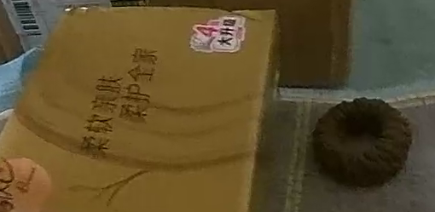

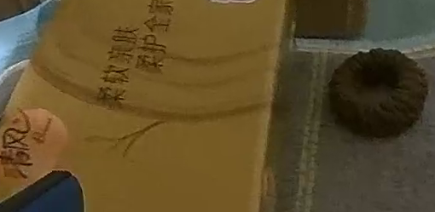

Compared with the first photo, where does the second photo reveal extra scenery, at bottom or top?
Bottom.
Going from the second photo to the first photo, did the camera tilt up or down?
Up.
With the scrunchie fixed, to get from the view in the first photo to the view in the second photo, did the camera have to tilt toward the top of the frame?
No.
